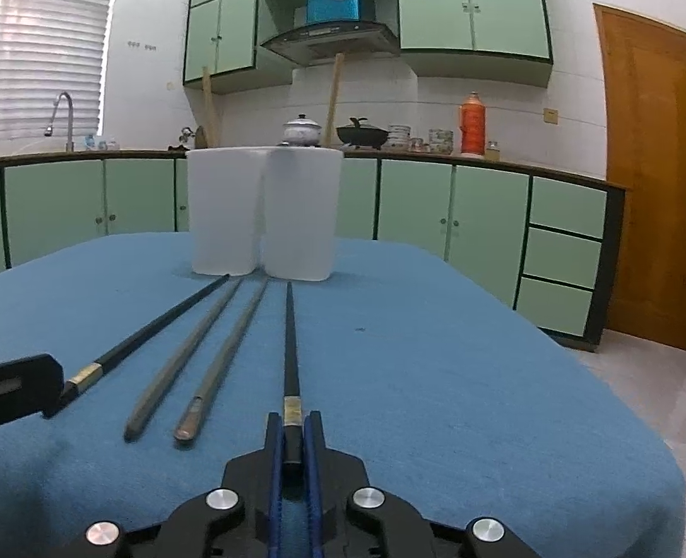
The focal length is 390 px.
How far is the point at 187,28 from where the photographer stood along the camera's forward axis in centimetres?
227.0

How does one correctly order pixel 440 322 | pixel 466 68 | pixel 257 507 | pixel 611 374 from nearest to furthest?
pixel 257 507
pixel 440 322
pixel 611 374
pixel 466 68

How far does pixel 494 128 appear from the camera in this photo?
2078 millimetres

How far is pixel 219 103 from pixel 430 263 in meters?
2.852

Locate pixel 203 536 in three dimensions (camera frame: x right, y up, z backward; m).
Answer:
(-0.025, -0.047, -0.056)

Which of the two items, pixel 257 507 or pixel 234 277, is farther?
pixel 234 277

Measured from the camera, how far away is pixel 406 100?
225.4 centimetres

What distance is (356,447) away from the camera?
0.127 metres

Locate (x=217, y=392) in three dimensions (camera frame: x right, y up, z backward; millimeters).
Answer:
(-53, -48, -154)

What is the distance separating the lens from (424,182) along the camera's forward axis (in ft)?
5.866

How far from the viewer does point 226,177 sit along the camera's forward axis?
34.0 cm

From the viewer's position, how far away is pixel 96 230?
4.709 ft

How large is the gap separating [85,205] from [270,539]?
5.653 feet

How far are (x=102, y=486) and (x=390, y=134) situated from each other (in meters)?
2.002

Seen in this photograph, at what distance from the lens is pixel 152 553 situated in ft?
0.180

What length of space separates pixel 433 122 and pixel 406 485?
2407mm

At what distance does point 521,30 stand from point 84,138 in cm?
240.0

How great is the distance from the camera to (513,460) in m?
0.122

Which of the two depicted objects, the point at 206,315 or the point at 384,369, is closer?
the point at 384,369

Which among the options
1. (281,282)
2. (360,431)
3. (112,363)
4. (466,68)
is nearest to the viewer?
(360,431)

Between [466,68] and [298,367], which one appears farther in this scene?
[466,68]

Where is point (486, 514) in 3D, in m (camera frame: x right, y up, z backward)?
(0.046, -0.069, -0.097)

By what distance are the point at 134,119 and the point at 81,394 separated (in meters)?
2.502
